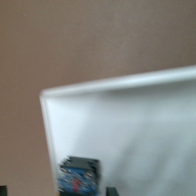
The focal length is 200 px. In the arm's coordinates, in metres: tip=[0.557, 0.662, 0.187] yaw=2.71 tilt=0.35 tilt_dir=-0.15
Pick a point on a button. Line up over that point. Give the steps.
Button: at (79, 186)
Where the gripper would land: (67, 181)
Error right in the picture ≈ 0.012 m
Error up in the picture ≈ -0.004 m
Picture right, in the arm's axes = (cos(yaw), sin(yaw)) = (cos(2.71), sin(2.71)) = (-0.908, 0.418)
Picture up, in the arm's axes = (-sin(yaw), cos(yaw)) = (-0.418, -0.908)
Move = error right × picture right + error up × picture up = 0.012 × (-0.908, 0.418) + (-0.004) × (-0.418, -0.908) = (-0.009, 0.009) m
Target = tip + move = (0.557, 0.662) + (-0.009, 0.009) = (0.548, 0.671) m
Length of the move = √((-0.009)² + 0.009²) = 0.013 m
Lined up to begin with (within 0.02 m)? 0.013 < 0.02, so yes
